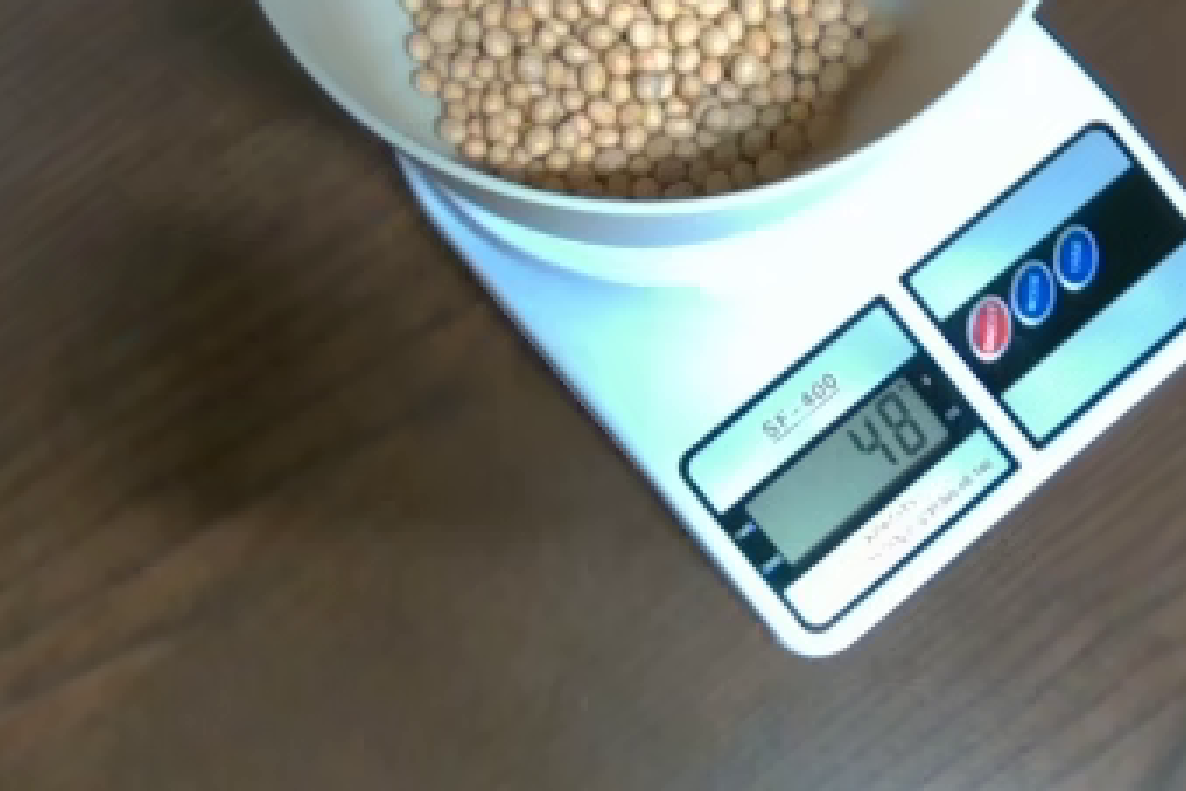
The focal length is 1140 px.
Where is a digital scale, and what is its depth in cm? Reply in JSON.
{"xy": [848, 369], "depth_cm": 28.6}
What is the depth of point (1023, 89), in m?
0.293
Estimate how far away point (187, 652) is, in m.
0.302
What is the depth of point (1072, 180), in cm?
29.0
